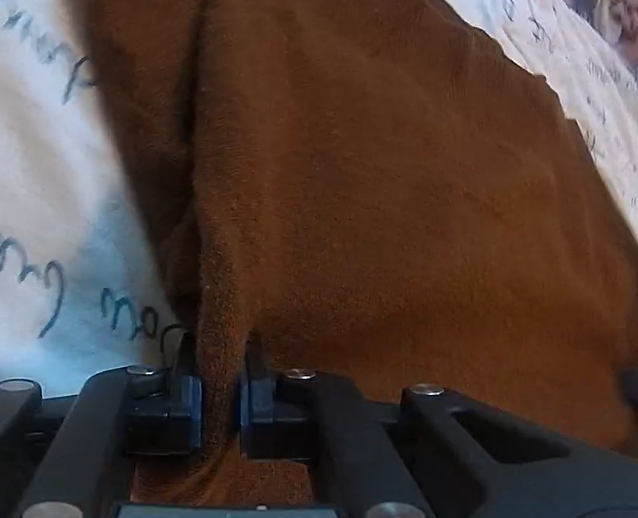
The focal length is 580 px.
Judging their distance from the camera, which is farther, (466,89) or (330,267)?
(466,89)

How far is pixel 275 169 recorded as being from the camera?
182 millimetres

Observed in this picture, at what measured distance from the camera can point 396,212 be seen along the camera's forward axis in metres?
0.218

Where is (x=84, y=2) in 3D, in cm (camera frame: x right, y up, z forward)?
(-7.4, 8.2, 16.4)

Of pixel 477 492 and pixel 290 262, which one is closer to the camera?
pixel 477 492

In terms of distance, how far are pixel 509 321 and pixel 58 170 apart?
0.650 ft

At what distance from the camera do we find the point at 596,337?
316mm

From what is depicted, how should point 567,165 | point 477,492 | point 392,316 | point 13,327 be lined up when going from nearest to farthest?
point 477,492, point 13,327, point 392,316, point 567,165

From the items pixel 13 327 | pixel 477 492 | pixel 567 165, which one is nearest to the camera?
pixel 477 492

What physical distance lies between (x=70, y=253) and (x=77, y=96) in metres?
0.049

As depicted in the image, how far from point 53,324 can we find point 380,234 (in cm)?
11.6

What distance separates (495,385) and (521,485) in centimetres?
17.9

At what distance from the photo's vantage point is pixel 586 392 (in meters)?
0.296

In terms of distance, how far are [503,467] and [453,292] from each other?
15.5 centimetres

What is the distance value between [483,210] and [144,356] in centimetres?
17.0

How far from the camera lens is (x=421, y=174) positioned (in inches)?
9.36

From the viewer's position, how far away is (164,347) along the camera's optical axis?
0.519ft

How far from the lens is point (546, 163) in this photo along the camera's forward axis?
1.116 ft

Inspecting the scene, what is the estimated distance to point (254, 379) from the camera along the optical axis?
11.8cm

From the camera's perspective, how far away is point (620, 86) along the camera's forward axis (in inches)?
24.58

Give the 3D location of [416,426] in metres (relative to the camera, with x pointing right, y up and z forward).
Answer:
(0.017, -0.028, 0.094)

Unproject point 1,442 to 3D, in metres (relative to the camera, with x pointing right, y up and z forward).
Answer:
(-0.045, -0.028, 0.073)

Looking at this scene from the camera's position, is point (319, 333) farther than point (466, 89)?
No
